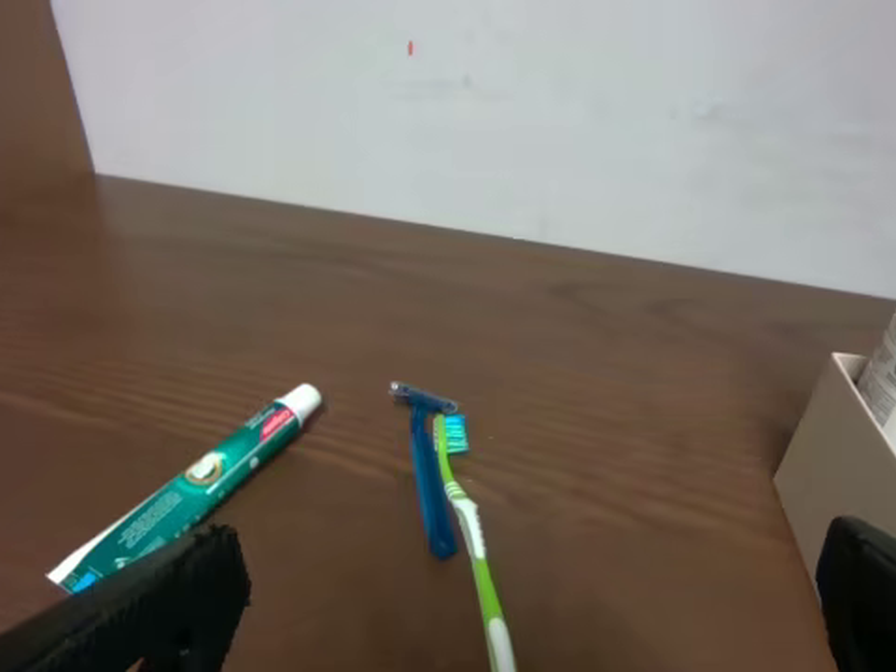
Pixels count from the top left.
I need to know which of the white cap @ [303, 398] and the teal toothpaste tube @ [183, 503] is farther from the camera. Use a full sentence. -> Between the teal toothpaste tube @ [183, 503] and the white cap @ [303, 398], the one that lies farther from the camera is the white cap.
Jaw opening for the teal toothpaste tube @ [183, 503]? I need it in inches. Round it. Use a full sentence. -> Side to side, the width of the teal toothpaste tube @ [183, 503] is about 1 in.
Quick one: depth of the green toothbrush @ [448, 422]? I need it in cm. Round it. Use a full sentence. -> The distance between the lens and the green toothbrush @ [448, 422] is 36 cm.
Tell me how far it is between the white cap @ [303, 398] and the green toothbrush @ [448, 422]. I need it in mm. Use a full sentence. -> The segment joining the white cap @ [303, 398] and the green toothbrush @ [448, 422] has a length of 84 mm.
